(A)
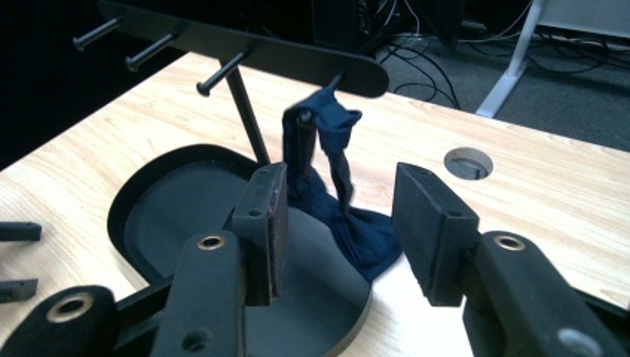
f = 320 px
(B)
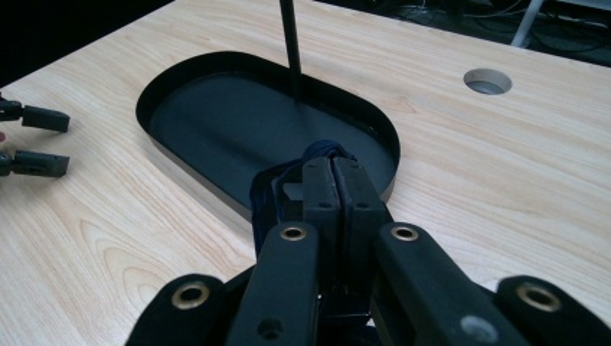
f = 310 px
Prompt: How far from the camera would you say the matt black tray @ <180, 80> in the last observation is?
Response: 0.388 m

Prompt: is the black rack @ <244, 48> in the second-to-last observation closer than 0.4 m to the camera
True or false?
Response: True

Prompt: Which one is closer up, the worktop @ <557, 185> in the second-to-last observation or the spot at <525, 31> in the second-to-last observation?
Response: The worktop @ <557, 185> in the second-to-last observation

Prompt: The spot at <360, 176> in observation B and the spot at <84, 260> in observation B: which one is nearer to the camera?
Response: The spot at <360, 176> in observation B

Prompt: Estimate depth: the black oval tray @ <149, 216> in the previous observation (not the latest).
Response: 0.360 m

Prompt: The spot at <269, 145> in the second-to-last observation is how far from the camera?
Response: 0.416 m

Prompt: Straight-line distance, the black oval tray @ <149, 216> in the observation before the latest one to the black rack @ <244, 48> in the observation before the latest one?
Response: 0.248 m

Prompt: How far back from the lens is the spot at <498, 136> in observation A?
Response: 0.371 m

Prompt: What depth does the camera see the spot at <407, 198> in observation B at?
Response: 0.262 m

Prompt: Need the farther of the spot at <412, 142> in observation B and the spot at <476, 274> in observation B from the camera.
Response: The spot at <412, 142> in observation B

